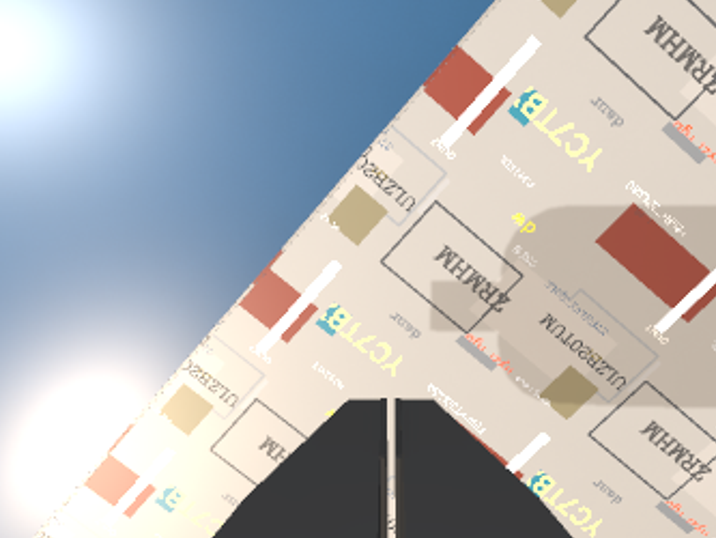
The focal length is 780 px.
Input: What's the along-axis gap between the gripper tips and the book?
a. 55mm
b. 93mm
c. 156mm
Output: a
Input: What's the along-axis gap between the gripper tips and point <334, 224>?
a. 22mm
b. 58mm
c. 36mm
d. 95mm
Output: b
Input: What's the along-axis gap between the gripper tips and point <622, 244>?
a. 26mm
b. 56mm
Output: b
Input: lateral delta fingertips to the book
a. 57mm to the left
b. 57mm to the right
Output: b
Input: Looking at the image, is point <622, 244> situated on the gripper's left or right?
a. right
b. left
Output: a
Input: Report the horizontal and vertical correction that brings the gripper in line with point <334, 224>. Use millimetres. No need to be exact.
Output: 12mm to the left / 17mm up.
